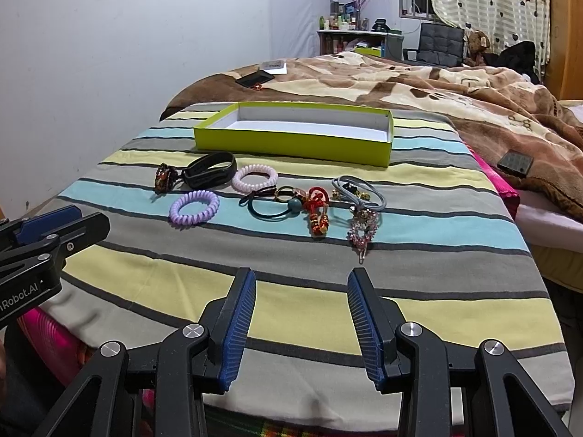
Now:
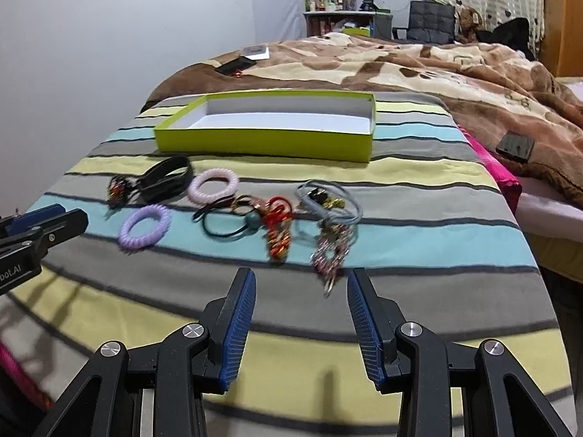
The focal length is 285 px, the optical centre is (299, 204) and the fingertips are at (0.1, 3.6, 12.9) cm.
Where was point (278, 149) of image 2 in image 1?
[309, 152]
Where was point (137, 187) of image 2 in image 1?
[182, 176]
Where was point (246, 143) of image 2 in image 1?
[279, 146]
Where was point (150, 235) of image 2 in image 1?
[201, 214]
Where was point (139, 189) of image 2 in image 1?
[184, 177]
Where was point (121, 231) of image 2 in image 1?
[171, 210]
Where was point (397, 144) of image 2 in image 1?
[411, 153]
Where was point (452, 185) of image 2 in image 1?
[458, 187]
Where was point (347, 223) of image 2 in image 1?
[374, 209]
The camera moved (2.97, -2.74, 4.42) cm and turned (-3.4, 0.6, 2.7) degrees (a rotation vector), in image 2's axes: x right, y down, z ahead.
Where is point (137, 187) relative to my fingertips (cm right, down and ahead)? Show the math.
Same point in image 1: (182, 176)
Lens distortion: too large to triangulate
Estimated depth ≈ 26.7 cm
Right of the camera ≈ -17.2 cm
Down from the camera ≈ -1.8 cm
From the fingertips = (right, down, depth) − fingertips = (-17.2, -1.8, 26.7) − (0.1, 3.6, 12.9) = (-17.3, -5.4, 13.8) cm
Would closing now pinch that exact spot? no
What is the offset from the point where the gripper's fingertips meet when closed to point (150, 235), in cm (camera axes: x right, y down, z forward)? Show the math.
Same point in image 1: (201, 214)
Lens distortion: too large to triangulate
Estimated depth ≈ 21.1 cm
Right of the camera ≈ -12.3 cm
Down from the camera ≈ 2.5 cm
From the fingertips = (right, down, depth) − fingertips = (-12.3, 2.5, 21.1) − (0.1, 3.6, 12.9) = (-12.4, -1.1, 8.2) cm
Would closing now pinch that exact spot? no
